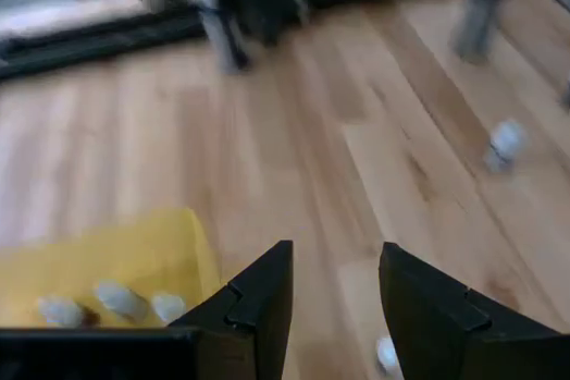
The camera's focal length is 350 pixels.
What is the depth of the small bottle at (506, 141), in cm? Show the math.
Actual size ≈ 4.3 cm
Edges: (490, 169), (517, 124)
Size in the image = √((517 − 490)² + (169 − 124)²) = 52 px
Depth = focal length × actual size ÷ size in the image = 350 × 4.3 ÷ 52 = 28.9 cm
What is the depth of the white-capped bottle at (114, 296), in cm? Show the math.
Actual size ≈ 3.9 cm
Edges: (97, 287), (145, 313)
Size in the image = √((145 − 97)² + (313 − 287)²) = 55 px
Depth = focal length × actual size ÷ size in the image = 350 × 3.9 ÷ 55 = 24.8 cm
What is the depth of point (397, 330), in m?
0.090
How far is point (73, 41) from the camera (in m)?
0.455
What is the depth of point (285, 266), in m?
0.086
